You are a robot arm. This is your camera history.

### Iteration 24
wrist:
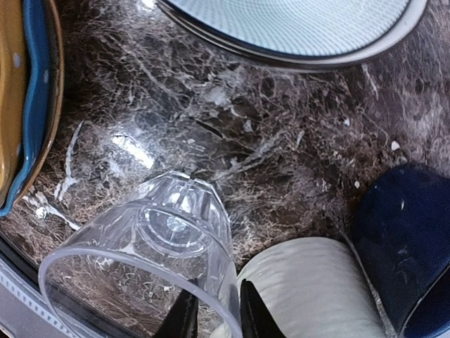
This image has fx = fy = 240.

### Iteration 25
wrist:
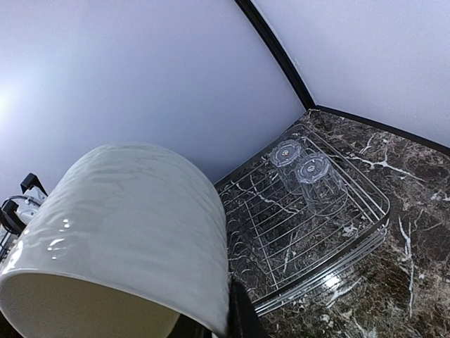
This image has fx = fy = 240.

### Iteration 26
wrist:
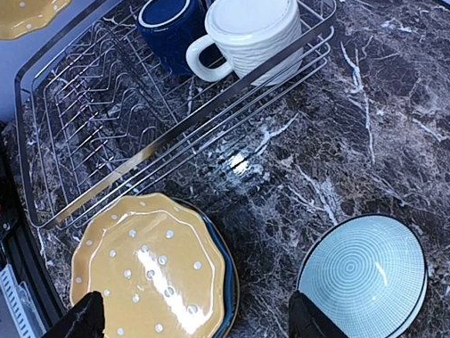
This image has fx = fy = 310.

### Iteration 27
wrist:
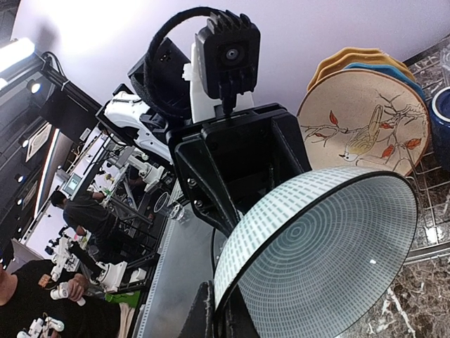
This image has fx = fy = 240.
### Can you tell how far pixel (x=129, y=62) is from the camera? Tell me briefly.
About 57.9 centimeters.

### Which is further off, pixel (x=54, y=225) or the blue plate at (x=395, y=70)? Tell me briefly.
Pixel (x=54, y=225) is the more distant one.

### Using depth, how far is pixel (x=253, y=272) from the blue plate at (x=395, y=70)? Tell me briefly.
29.1 centimeters

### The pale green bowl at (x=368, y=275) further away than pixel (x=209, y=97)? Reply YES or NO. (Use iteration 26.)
NO.

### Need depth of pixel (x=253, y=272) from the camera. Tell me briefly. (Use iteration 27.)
11.6 centimeters or so.

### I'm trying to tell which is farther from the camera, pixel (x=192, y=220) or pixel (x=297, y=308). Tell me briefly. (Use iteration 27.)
That would be pixel (x=192, y=220).

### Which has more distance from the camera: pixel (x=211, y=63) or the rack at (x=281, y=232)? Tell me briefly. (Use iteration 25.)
Pixel (x=211, y=63), I'd say.

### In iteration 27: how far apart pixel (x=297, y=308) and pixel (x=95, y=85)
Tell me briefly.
Estimated: 75.4 centimeters.

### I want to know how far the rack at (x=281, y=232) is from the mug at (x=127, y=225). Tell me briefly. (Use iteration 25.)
It's about 45.6 centimeters.

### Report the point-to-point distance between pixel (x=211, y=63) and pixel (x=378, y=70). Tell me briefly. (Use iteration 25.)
Just about 43.8 centimeters.

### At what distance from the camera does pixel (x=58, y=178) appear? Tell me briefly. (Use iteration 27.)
It's 292.1 centimeters away.

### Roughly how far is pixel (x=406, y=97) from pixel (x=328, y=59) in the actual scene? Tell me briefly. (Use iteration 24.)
Somewhere around 10.4 centimeters.

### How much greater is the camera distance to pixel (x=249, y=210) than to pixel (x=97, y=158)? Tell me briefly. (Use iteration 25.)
49.0 centimeters more distance.

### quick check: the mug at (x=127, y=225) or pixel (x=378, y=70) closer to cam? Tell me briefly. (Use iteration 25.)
The mug at (x=127, y=225) is closer to the camera.

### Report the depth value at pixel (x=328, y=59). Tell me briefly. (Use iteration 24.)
Somewhere near 6.2 centimeters.

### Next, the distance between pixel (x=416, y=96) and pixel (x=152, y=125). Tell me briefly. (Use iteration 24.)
The distance is about 17.2 centimeters.

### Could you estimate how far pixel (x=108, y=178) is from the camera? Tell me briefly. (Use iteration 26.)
Roughly 26.9 centimeters from the viewpoint.

